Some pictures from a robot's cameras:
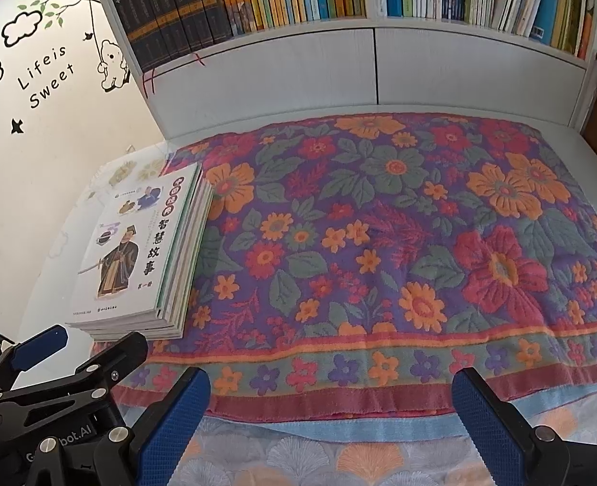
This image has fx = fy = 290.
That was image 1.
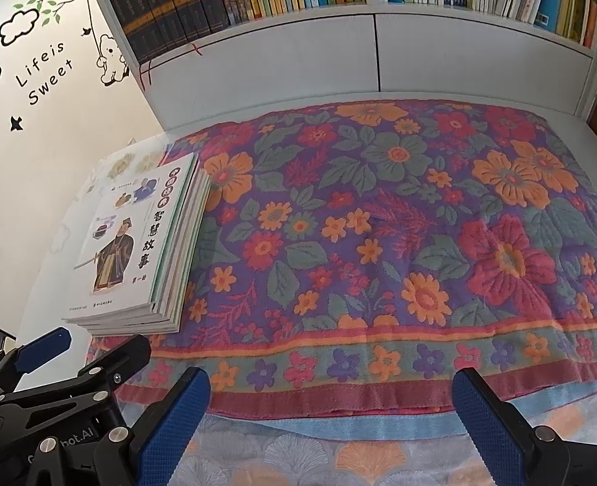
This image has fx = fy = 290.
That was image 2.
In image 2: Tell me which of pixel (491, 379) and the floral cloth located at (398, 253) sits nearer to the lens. pixel (491, 379)
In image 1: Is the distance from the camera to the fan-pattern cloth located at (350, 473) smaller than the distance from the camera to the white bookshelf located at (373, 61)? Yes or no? yes
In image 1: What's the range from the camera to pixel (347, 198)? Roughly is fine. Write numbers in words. thirty-seven centimetres
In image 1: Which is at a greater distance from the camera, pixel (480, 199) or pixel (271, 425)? pixel (480, 199)
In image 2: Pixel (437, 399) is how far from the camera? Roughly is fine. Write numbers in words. twenty centimetres
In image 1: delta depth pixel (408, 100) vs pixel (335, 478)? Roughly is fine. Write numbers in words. thirty-five centimetres
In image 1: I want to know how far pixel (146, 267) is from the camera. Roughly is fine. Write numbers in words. twenty-nine centimetres
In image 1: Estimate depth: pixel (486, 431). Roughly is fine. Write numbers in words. seven centimetres
